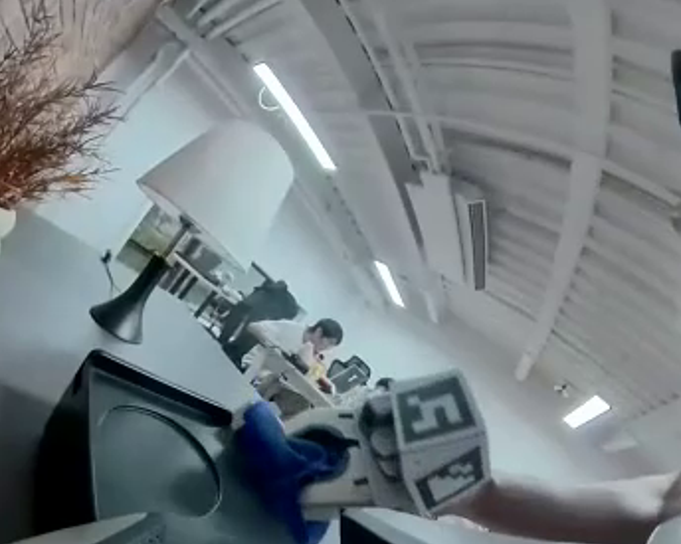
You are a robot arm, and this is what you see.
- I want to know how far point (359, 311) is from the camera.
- Roughly 4.89 m.
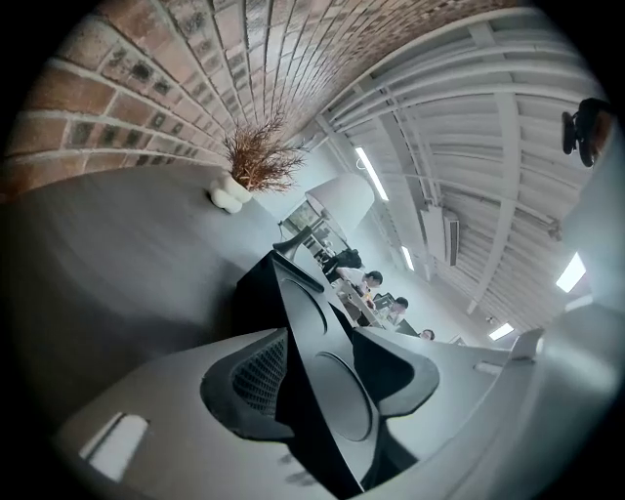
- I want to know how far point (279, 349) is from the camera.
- Roughly 0.09 m.
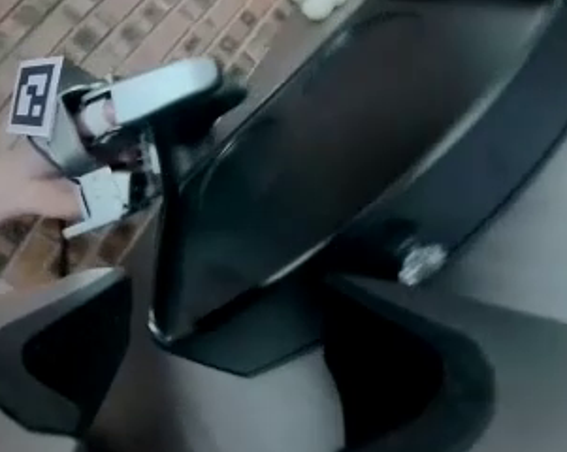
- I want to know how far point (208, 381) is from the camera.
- Roughly 0.21 m.
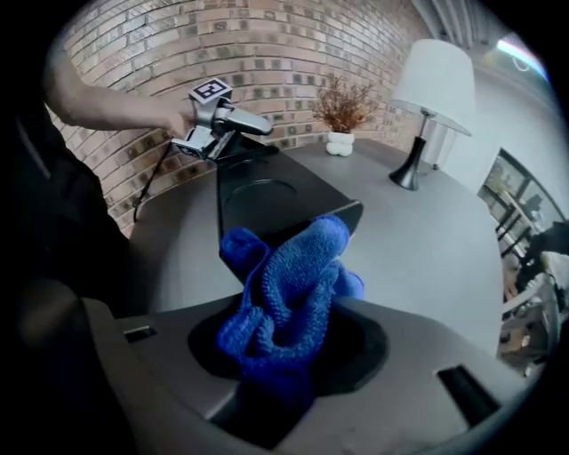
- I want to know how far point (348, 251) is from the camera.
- Roughly 0.18 m.
